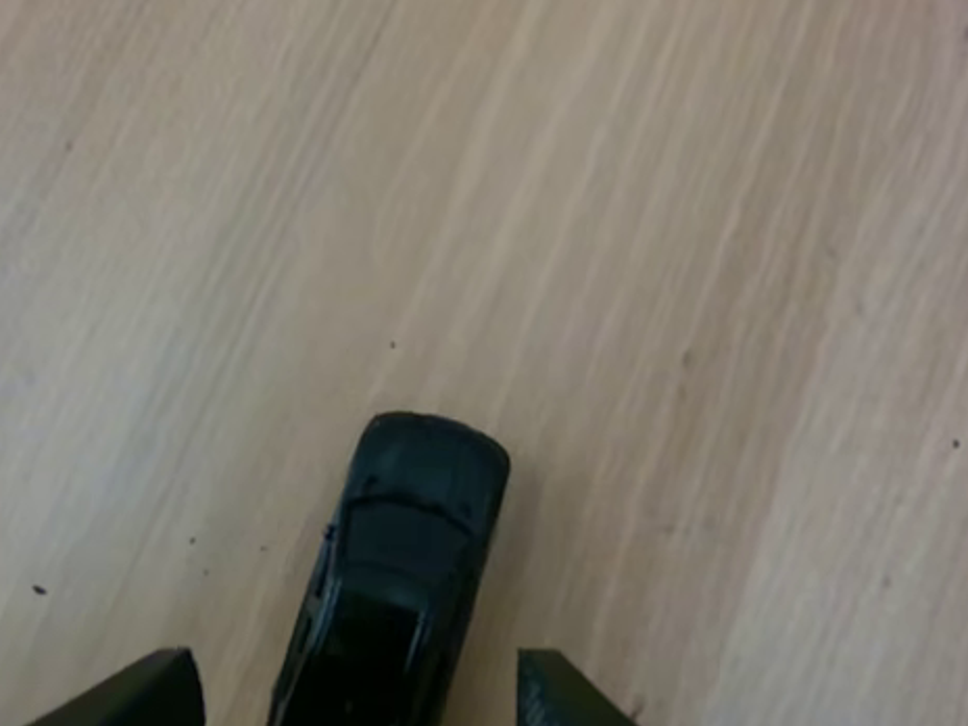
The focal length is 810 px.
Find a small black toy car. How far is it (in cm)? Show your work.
Position in the image: (391, 610)
Edges: (307, 592), (464, 637)
Size in the image = sqrt((464 - 307)^2 + (637 - 592)^2) = 163 px
True size ≈ 2.7 cm
Distance from the camera = focal length * true size / size in the image = 810 * 2.7 / 163 = 13.4 cm
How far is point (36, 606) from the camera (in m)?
0.15
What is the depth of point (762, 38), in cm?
16.7
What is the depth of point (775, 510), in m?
0.15
